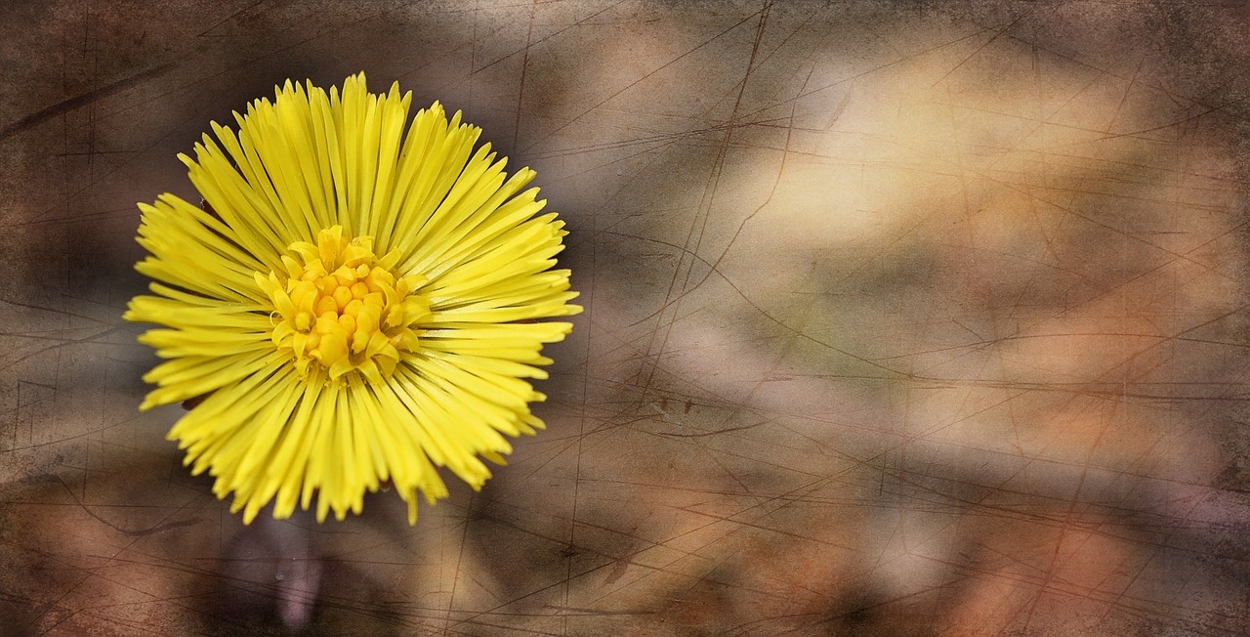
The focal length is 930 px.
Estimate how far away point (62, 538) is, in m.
0.063
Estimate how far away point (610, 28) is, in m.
0.066
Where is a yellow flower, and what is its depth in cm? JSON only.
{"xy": [349, 303], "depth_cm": 5.5}
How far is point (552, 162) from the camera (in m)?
0.065
